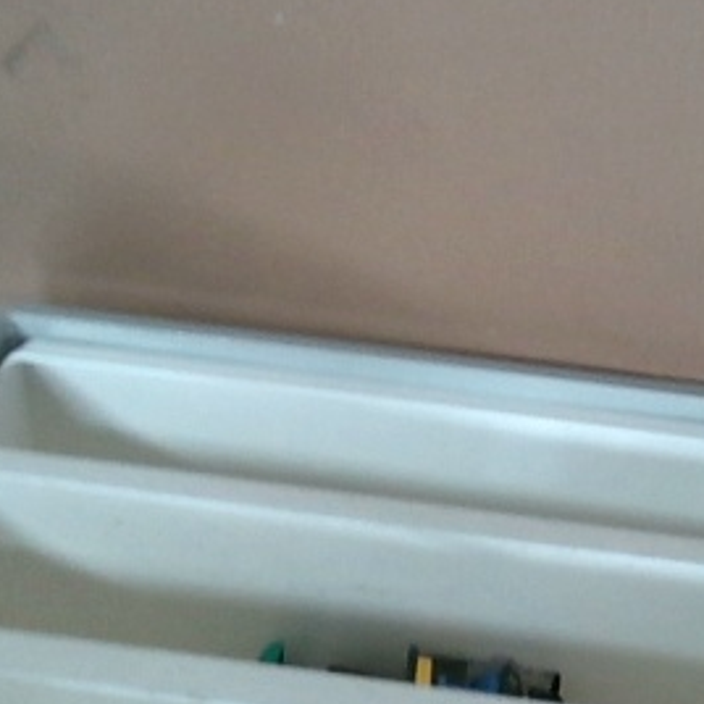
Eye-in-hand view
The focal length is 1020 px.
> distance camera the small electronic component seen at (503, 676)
258 millimeters
